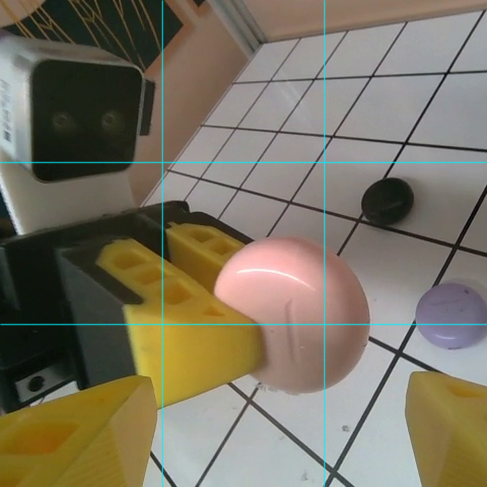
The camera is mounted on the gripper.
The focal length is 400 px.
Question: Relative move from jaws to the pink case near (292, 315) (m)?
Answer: 0.004 m right; 0.006 m up; 0.023 m forward

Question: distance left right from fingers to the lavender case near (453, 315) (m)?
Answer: 0.126 m right

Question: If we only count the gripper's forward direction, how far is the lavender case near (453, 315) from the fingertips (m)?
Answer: 0.165 m

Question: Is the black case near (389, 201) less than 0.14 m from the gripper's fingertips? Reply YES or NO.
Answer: NO

